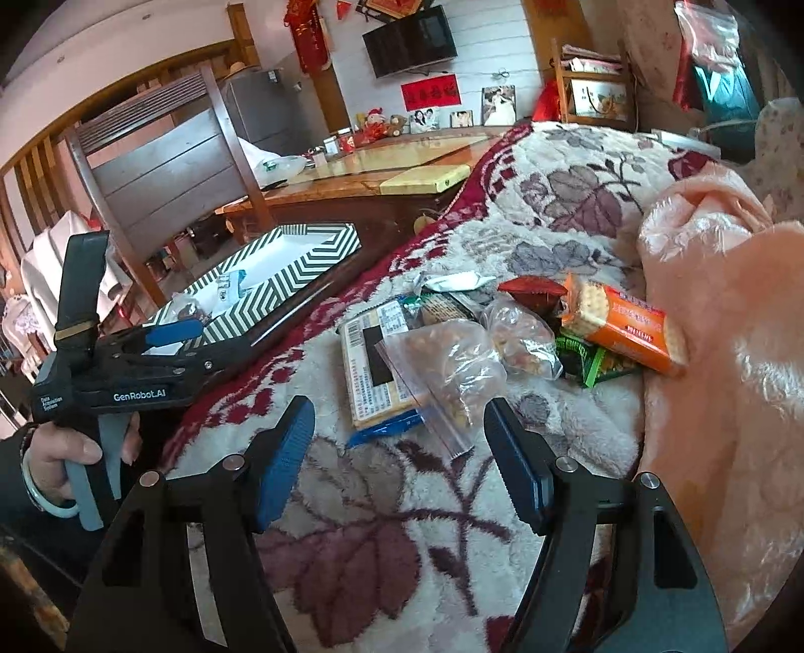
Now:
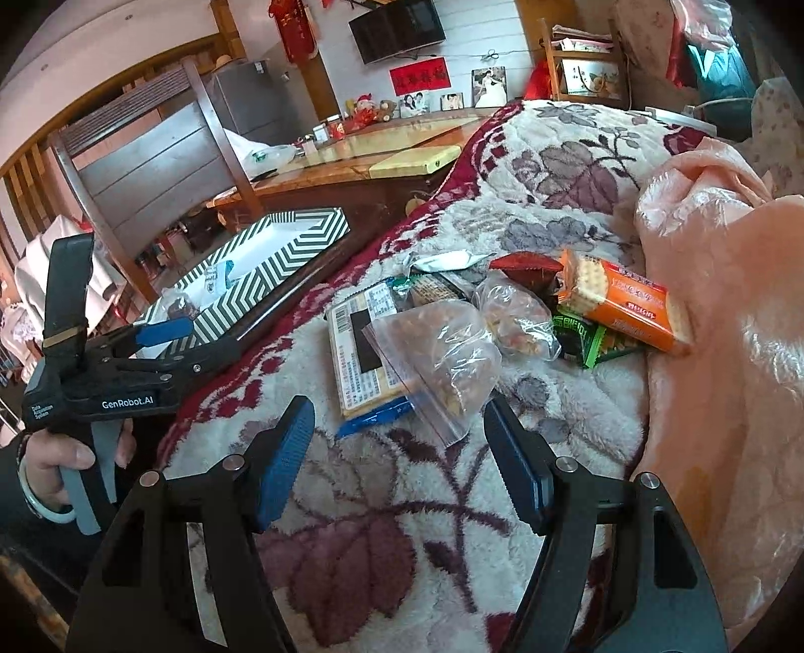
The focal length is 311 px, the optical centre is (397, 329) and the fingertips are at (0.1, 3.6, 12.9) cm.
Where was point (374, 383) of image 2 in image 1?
[385, 396]
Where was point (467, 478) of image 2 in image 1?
[471, 488]
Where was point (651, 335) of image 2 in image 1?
[649, 357]
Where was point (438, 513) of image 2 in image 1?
[443, 520]
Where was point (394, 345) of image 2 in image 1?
[406, 361]
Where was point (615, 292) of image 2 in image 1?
[616, 315]
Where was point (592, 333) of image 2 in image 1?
[592, 355]
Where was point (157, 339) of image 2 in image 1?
[167, 339]
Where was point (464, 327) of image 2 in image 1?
[473, 347]
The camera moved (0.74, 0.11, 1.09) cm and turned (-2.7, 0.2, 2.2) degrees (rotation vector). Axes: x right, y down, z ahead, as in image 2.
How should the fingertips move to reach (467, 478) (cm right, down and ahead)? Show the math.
Same point in image 1: (471, 488)
Lens distortion: too large to triangulate
Depth by eye ≈ 15.8 cm
Right of the camera ≈ 4.0 cm
Down from the camera ≈ 8.5 cm
Offset = (right, down, depth) - fingertips = (4.0, 8.5, 15.8) - (0.1, 3.6, 12.9) = (3.9, 4.9, 2.9) cm
Would closing now pinch that exact spot? no
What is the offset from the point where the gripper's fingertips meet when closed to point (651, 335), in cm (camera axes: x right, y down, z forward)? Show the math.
Same point in image 1: (649, 357)
Lens distortion: too large to triangulate
Depth by eye ≈ 15.7 cm
Right of the camera ≈ 17.1 cm
Down from the camera ≈ 0.5 cm
Offset = (right, down, depth) - fingertips = (17.1, 0.5, 15.7) - (0.1, 3.6, 12.9) = (17.0, -3.1, 2.8) cm
Would closing now pinch that exact spot? no
